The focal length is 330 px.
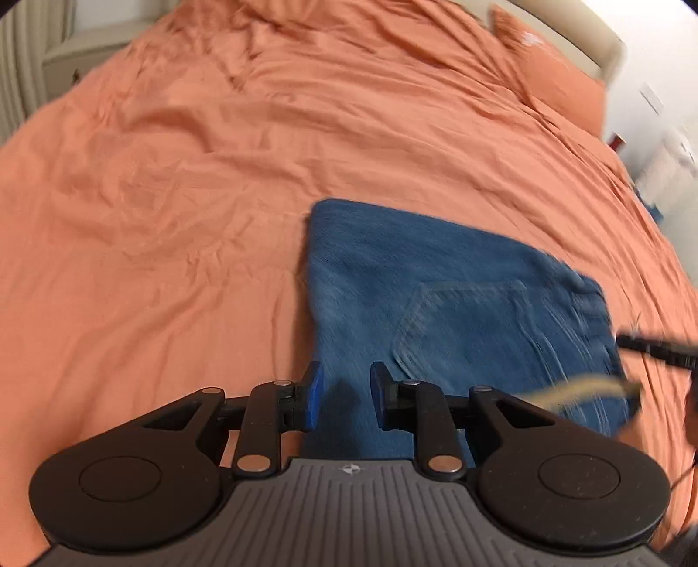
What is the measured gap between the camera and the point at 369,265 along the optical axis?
230 mm

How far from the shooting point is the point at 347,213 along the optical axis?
0.254m

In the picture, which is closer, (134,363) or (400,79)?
(134,363)

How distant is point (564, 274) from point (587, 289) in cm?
3.7

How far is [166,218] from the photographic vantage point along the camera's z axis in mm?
214

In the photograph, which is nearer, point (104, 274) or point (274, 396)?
point (274, 396)

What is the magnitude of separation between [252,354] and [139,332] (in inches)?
2.90

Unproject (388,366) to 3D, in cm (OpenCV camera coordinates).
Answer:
(2.4, 4.3, 18.5)

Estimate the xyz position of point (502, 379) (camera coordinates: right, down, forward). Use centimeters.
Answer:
(10.8, 6.1, 20.0)

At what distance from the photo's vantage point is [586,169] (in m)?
0.653

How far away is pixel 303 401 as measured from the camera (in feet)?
0.327

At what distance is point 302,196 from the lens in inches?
10.50

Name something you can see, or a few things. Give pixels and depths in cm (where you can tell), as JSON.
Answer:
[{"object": "beige headboard", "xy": [580, 39]}, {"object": "orange bed cover", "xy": [196, 196], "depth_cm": 23.4}, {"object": "orange pillow", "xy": [549, 70], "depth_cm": 80.7}]

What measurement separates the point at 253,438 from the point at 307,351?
0.427 ft

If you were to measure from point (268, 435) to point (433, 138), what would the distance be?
0.450 meters

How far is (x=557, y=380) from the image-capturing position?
20.6 cm

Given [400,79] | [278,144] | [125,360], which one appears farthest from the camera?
[400,79]

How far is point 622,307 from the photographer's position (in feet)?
1.246
